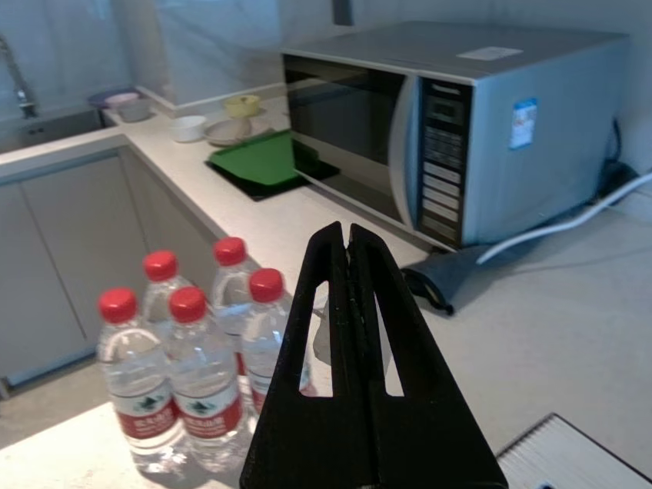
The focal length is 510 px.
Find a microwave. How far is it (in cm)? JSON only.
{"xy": [450, 114], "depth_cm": 63.3}
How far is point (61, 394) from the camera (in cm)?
152.2
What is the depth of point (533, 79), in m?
0.633
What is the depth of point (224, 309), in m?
0.462
